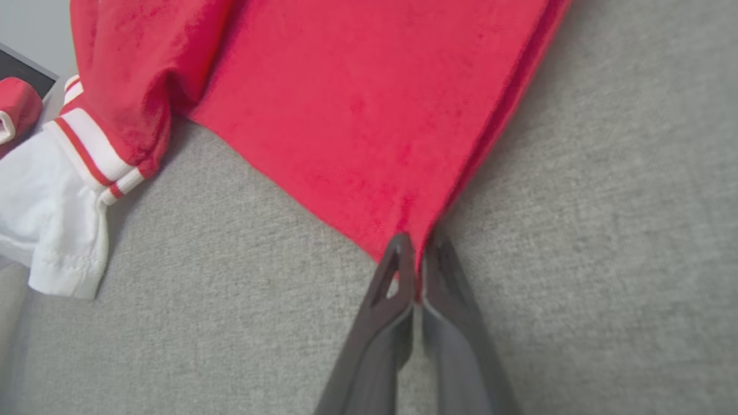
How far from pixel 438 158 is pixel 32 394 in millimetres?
191

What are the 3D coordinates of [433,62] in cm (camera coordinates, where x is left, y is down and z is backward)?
(-1.5, -3.5, -9.5)

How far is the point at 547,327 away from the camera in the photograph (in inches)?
2.62

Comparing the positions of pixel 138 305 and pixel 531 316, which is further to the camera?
pixel 138 305

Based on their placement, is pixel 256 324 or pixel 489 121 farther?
pixel 256 324

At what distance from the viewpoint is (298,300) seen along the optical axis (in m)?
0.102

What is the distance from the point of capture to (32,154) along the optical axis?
0.602 ft

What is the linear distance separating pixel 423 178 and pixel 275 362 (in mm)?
54

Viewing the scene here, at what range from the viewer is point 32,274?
17.0cm

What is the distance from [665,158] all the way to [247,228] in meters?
0.104

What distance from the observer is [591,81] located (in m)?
0.074

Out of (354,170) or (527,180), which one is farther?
(354,170)

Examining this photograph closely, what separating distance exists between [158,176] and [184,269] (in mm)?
57

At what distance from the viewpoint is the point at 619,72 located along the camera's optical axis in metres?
0.072

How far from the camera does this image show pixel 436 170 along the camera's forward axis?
8.6cm

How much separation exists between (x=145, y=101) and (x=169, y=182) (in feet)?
0.102

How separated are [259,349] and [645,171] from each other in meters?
0.092

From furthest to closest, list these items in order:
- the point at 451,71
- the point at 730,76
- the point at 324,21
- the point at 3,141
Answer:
the point at 3,141 → the point at 324,21 → the point at 451,71 → the point at 730,76

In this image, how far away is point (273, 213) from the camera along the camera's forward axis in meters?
0.118

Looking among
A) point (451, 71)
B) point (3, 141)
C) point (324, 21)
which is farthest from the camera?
point (3, 141)

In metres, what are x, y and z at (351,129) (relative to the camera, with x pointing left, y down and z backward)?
(0.004, -0.020, -0.107)

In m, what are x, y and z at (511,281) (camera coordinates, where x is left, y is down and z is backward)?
(-0.026, 0.013, -0.073)

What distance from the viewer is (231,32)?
6.71 inches
